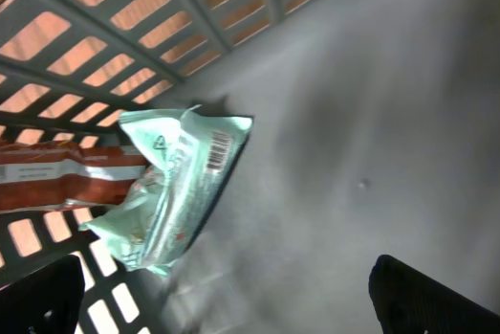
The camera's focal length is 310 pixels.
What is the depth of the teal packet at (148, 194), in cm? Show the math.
Real size ≈ 10.1 cm
Edges: (116, 259), (192, 110)
Size in the image = √((192 − 116)² + (259 − 110)²) = 167 px
Distance from the camera = focal length × real size / size in the image = 310 × 10.1 / 167 = 18.7 cm
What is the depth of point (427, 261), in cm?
19.4
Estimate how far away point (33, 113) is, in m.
0.160
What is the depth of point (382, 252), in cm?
20.0
